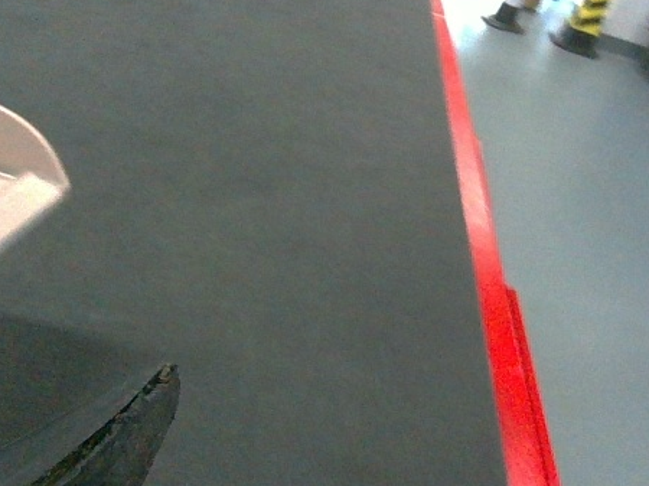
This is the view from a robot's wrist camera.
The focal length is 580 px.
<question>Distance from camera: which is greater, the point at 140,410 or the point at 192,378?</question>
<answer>The point at 192,378.</answer>
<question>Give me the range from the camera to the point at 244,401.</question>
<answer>36.7 cm.</answer>
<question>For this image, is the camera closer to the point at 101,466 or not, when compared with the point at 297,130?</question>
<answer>Yes.</answer>
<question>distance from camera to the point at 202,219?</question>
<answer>50.6 cm.</answer>
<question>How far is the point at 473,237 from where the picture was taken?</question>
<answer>58.1 cm.</answer>
